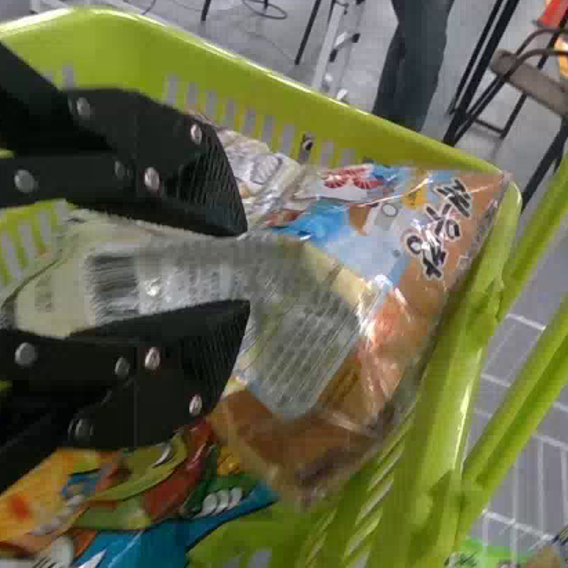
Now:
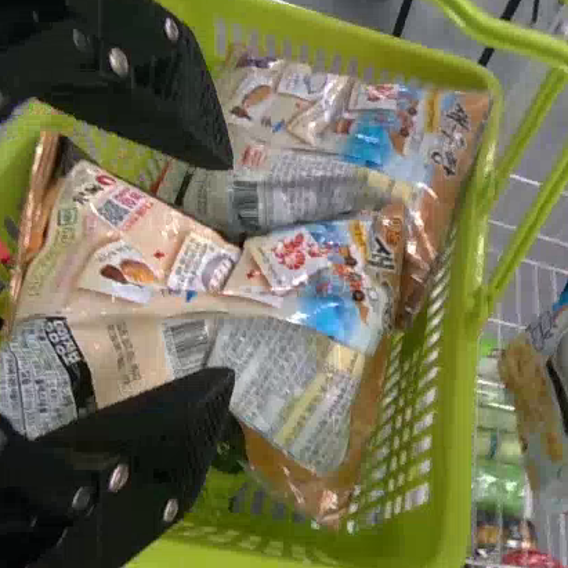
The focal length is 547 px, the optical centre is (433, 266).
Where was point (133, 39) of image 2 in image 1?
on the gripper
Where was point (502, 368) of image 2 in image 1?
out of view
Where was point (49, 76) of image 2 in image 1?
on the gripper
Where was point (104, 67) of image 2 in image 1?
on the gripper
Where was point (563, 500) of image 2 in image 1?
out of view
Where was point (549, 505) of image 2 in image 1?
out of view
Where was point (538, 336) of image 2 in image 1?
out of view
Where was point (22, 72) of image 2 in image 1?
on the gripper
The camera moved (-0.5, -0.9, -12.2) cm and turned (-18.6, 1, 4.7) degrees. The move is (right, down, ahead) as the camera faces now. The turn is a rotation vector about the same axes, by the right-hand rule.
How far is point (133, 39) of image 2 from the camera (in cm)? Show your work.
Same point in image 1: it moves with the camera, so can't triangulate
Estimated depth: about 11.3 cm
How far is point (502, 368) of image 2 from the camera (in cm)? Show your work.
Same point in image 1: out of view, so can't triangulate
Estimated depth: about 55.1 cm
